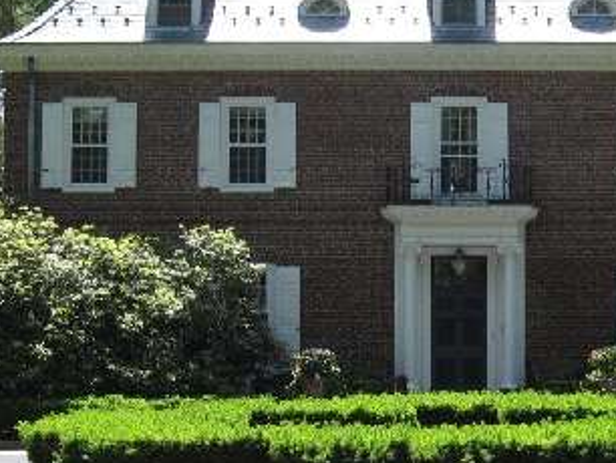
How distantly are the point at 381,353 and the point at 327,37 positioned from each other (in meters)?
6.19

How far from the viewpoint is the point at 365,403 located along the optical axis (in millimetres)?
12487

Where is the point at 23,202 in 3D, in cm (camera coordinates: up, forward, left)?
(54, 2599, 551)

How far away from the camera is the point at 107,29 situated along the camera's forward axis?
26370 mm

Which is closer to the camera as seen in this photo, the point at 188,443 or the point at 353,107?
the point at 188,443

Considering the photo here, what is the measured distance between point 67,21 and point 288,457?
64.8ft

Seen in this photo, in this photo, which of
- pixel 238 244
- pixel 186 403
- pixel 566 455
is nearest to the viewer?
pixel 566 455

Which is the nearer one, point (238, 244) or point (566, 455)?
point (566, 455)

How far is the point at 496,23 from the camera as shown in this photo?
25.6 metres

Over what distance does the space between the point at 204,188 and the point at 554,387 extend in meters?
7.81

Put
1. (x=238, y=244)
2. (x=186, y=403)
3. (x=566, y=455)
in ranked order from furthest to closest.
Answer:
(x=238, y=244)
(x=186, y=403)
(x=566, y=455)

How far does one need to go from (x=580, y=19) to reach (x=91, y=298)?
11.0 meters

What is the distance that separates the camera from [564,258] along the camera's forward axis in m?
24.8

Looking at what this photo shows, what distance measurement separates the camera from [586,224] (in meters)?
24.8

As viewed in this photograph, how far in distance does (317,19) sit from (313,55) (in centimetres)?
105

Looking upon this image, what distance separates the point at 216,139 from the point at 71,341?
213 inches

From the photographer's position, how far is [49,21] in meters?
26.8

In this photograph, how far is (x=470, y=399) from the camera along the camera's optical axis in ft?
42.9

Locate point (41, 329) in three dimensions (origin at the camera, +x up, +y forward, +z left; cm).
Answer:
(-167, 2244, 450)

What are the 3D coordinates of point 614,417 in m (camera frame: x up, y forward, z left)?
(-1.50, 10.22, -2.47)

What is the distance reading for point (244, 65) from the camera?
1011 inches

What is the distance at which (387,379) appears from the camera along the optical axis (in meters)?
24.6

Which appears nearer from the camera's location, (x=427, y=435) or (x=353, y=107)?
(x=427, y=435)
